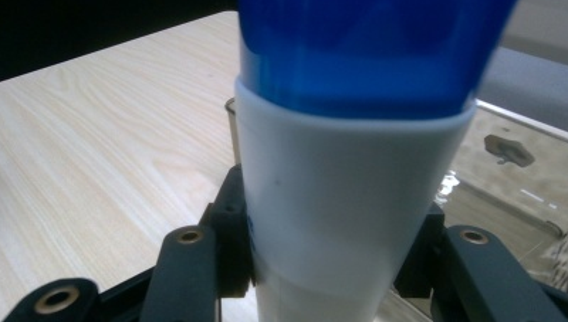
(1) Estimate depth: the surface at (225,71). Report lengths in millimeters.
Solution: 440 millimeters
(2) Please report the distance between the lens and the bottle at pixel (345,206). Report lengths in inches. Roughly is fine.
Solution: 2 inches
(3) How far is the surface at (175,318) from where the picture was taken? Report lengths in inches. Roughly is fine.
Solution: 2 inches
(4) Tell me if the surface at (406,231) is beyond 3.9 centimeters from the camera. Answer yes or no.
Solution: yes
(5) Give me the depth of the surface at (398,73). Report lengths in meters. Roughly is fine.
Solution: 0.04 meters
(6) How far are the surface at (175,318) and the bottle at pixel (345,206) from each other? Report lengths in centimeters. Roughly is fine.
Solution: 3 centimeters
